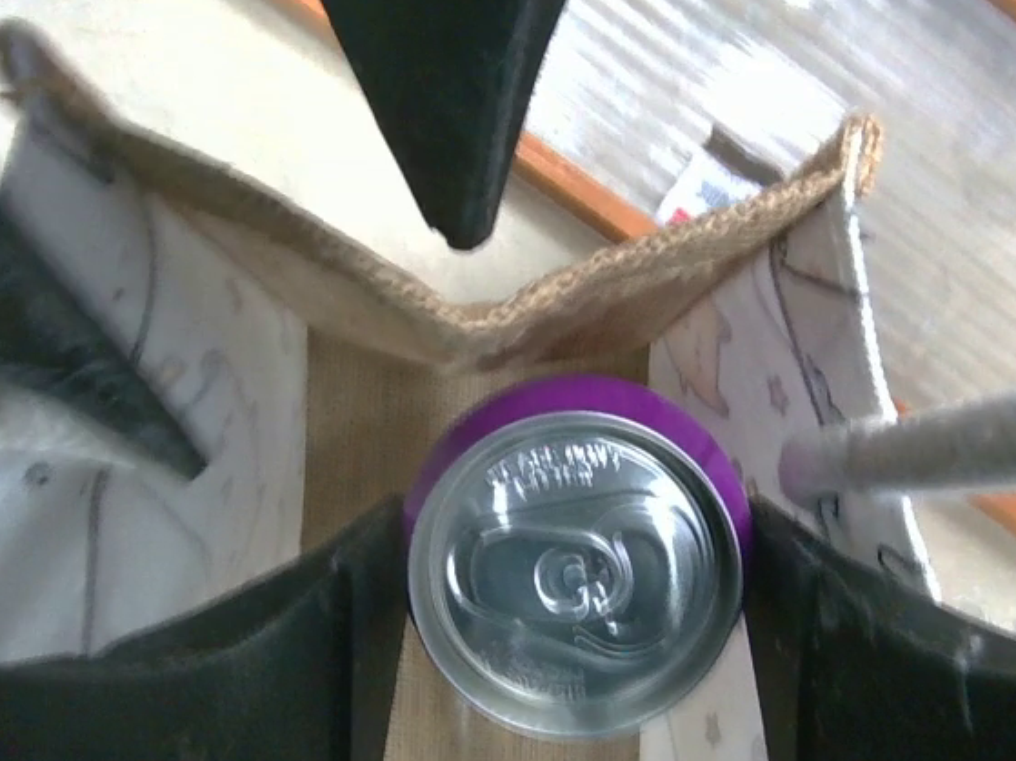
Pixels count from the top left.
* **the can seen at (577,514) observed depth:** 11.8 centimeters
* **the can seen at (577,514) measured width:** 5.5 centimeters
